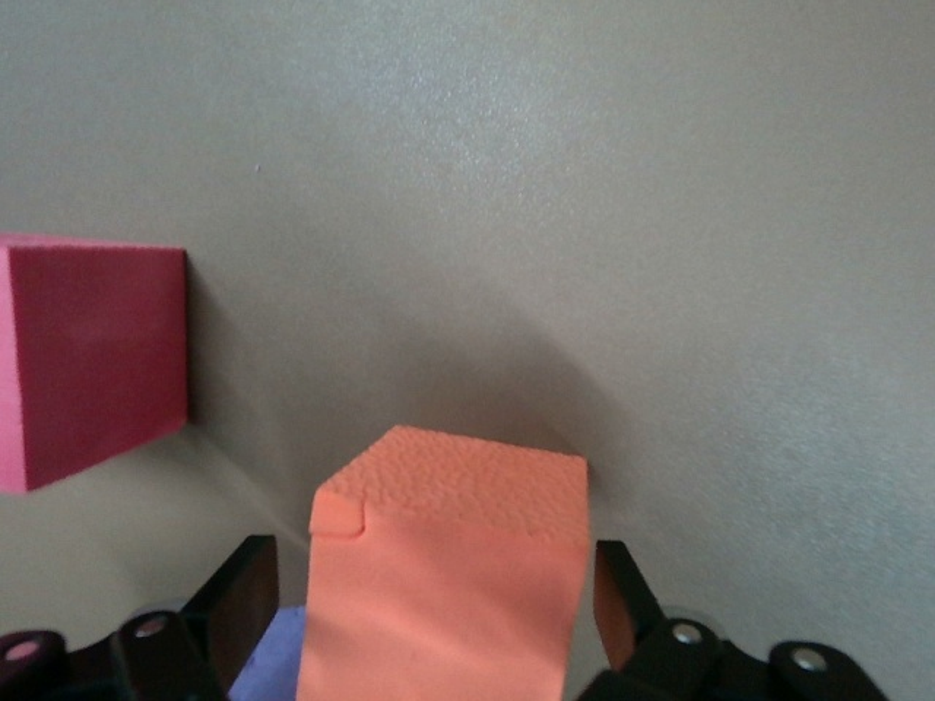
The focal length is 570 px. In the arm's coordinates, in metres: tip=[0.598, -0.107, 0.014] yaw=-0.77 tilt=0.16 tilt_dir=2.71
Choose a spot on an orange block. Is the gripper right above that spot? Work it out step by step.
Orange block: at (446, 584)
Spot straight below the gripper: (436, 570)
Gap right in the image ~ 0.011 m
Gap up in the image ~ 0.020 m (as if seen from straight overhead; perspective puts the point's pixel below the landing spot)
Image right, in the arm's axes = (cos(yaw), sin(yaw)) = (cos(-0.77), sin(-0.77)) = (0.718, -0.696)
Image up, in the arm's axes = (-sin(yaw), cos(yaw)) = (0.696, 0.718)
Move = gap right * image right + gap up * image up = 0.011 * (0.718, -0.696) + 0.020 * (0.696, 0.718) = (0.022, 0.007) m
Target = tip + move = (0.598, -0.107) + (0.022, 0.007) = (0.620, -0.100) m
Length of the move = sqrt(0.022**2 + 0.007**2) = 0.023 m
Lined up (within 0.02 m)? 0.023 >= 0.02, so no
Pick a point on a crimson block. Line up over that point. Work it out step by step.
Crimson block: at (89, 358)
Spot straight below the gripper: (436, 570)
Gap right in the image ~ -0.087 m
Gap up in the image ~ 0.066 m
Image right, in the arm's axes = (cos(yaw), sin(yaw)) = (cos(-0.77), sin(-0.77)) = (0.718, -0.696)
Image up, in the arm's axes = (-sin(yaw), cos(yaw)) = (0.696, 0.718)
Move = gap right * image right + gap up * image up = -0.087 * (0.718, -0.696) + 0.066 * (0.696, 0.718) = (-0.017, 0.108) m
Target = tip + move = (0.598, -0.107) + (-0.017, 0.108) = (0.581, 0.001) m
Length of the move = sqrt((-0.017)**2 + 0.108**2) = 0.109 m
Already lined up (within 0.02 m)? 0.109 >= 0.02, so no
